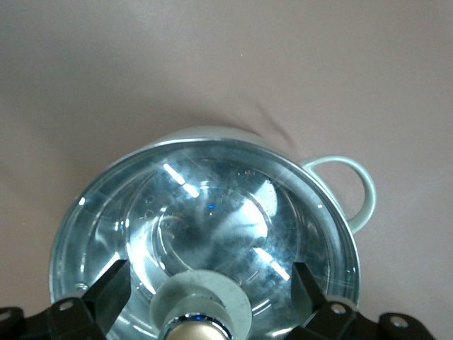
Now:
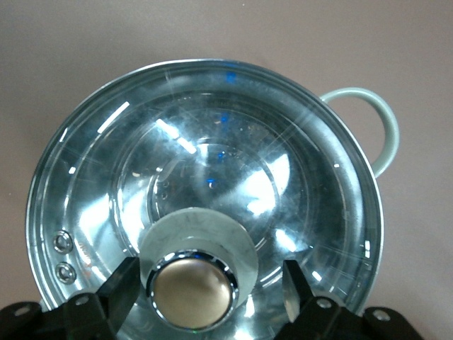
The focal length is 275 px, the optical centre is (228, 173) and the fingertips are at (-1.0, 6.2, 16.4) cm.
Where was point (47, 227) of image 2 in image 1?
[67, 281]
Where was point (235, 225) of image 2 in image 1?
[232, 285]
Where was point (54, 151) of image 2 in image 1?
[73, 214]
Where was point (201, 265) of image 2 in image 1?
[203, 326]
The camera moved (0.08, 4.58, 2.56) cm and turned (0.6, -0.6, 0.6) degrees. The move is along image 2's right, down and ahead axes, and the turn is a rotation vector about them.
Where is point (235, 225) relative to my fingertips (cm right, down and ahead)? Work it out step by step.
Same point in image 1: (232, 285)
Lens distortion: small
Corrected for the turn = (232, 285) rotated by (-0.6, 0.6, -0.6) degrees = (236, 288)
Parallax in y = 288 - 225 = 63 px
Pixels from centre = 288 - 173 = 115 px
Depth = (focal length × move down - pixels from centre × move ahead) / parallax = (275 × 4.58 - 115 × 2.56) / 63 = (1259.5 - 294.4) / 63 = 965.1 / 63 = 15.3 cm
Right of the camera = (x - centre x) × depth / focal length = (235 - 228) × 15.3 / 275 = 0.4 cm
Down from the camera = (y - centre y) × depth / focal length = (225 - 173) × 15.3 / 275 = 2.9 cm
From the fingertips = (right, down, depth) - fingertips = (0.4, 2.9, 15.3) - (-1.0, 6.2, 16.4) = (1.4, -3.3, -1.1) cm
Is that point where the fingertips would close? no
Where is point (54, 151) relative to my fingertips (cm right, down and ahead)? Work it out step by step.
Same point in image 1: (73, 214)
Lens distortion: small
Corrected for the turn = (73, 214) rotated by (-0.6, 0.6, -0.6) degrees = (77, 218)
Parallax in y = 218 - 151 = 67 px
Pixels from centre = 218 - 173 = 45 px
Depth = (focal length × move down - pixels from centre × move ahead) / parallax = (275 × 4.58 - 45 × 2.56) / 67 = (1259.5 - 115.2) / 67 = 1144.3 / 67 = 17.1 cm
Right of the camera ≈ -11.0 cm
Down from the camera ≈ -1.3 cm
From the fingertips = (right, down, depth) - fingertips = (-11.0, -1.3, 17.1) - (-1.0, 6.2, 16.4) = (-10.0, -7.5, 0.7) cm
Is that point where the fingertips would close? no
